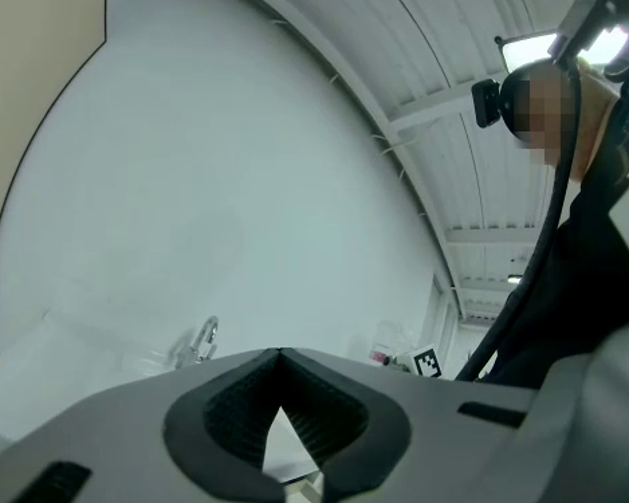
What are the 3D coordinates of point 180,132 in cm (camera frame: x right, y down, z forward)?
(-51.8, -48.8, 62.8)

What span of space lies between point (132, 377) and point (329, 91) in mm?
2038

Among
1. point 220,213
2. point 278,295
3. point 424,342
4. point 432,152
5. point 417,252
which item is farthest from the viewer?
point 424,342

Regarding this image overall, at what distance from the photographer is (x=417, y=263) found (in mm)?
2423

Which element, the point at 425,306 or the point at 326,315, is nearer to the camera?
the point at 326,315

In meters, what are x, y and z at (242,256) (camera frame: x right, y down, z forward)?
(-0.310, 0.023, 0.832)

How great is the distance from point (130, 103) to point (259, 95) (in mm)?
641

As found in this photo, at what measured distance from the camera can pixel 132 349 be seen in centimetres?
49.6

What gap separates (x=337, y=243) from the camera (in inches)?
51.10

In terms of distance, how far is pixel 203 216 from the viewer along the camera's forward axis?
71.1 centimetres

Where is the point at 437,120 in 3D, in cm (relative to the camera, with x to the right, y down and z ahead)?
(111.7, -112.7, 150.8)

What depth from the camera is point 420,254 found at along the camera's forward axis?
2514 mm

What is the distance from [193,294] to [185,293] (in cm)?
3.2

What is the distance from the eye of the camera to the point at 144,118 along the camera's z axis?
51.9 centimetres

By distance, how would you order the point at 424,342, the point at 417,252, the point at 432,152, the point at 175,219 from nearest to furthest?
the point at 175,219
the point at 432,152
the point at 417,252
the point at 424,342

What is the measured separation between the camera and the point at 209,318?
2.127 ft

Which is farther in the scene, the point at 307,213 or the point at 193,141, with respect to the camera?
the point at 307,213

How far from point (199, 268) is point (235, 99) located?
824 millimetres

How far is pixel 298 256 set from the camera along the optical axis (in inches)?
41.86

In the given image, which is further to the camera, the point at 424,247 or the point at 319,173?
the point at 424,247

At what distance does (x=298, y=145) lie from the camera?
3.548 feet

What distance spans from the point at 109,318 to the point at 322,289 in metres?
1.04

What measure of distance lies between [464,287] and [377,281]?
11.927 ft
